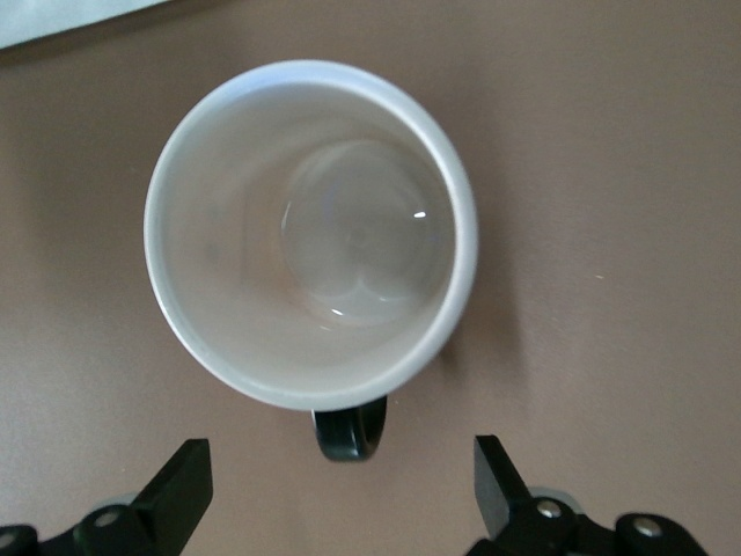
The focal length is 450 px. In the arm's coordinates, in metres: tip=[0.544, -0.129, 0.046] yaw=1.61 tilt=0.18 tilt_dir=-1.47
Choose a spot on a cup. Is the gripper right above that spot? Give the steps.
Cup: at (309, 213)
Going straight down, the gripper lands at: (343, 443)
Error right in the image ≈ -0.028 m
Error up in the image ≈ 0.084 m
Image right, in the arm's axes = (cos(yaw), sin(yaw)) = (cos(1.61), sin(1.61)) = (-0.039, 0.999)
Image up, in the arm's axes = (-sin(yaw), cos(yaw)) = (-0.999, -0.039)
Move = error right × image right + error up × image up = -0.028 × (-0.039, 0.999) + 0.084 × (-0.999, -0.039) = (-0.083, -0.031) m
New position = tip + move = (0.544, -0.129) + (-0.083, -0.031) = (0.461, -0.160) m
Length of the move = √((-0.083)² + (-0.031)²) = 0.089 m
Lined up (within 0.02 m)? 0.089 ≥ 0.02, so no
